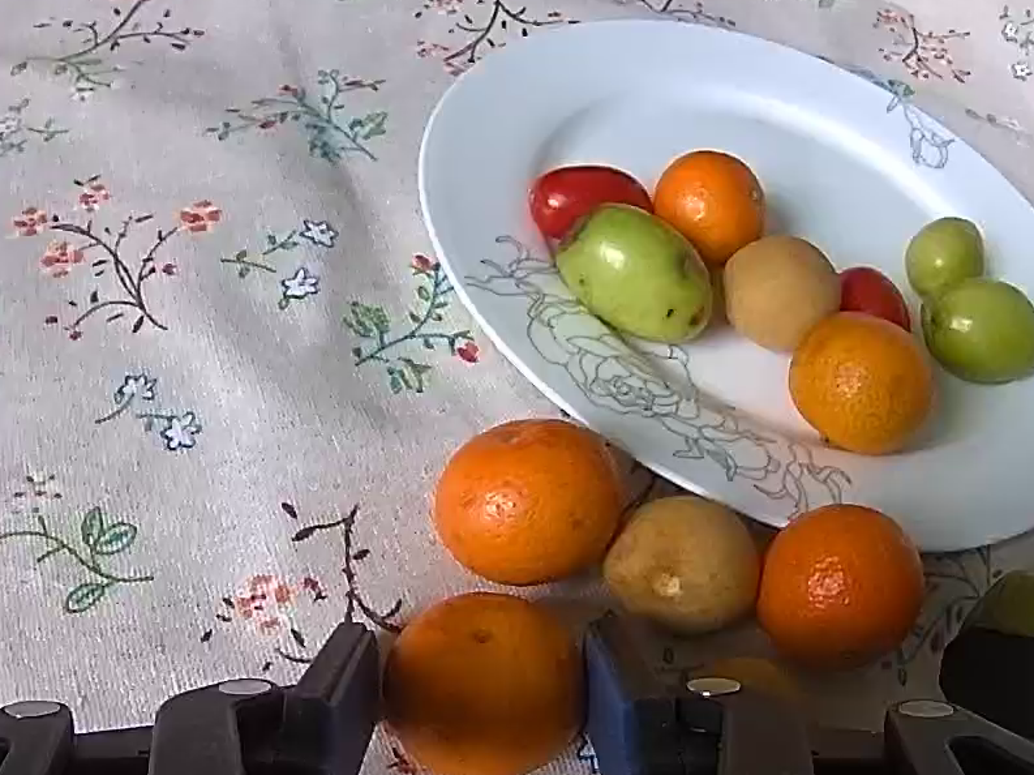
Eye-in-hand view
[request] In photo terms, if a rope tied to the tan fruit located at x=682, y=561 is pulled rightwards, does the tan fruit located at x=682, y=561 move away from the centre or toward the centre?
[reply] away from the centre
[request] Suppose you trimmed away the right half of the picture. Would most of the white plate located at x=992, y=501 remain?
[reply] no
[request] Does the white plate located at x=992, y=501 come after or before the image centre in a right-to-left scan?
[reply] before
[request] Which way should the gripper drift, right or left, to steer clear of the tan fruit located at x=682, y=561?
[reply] left
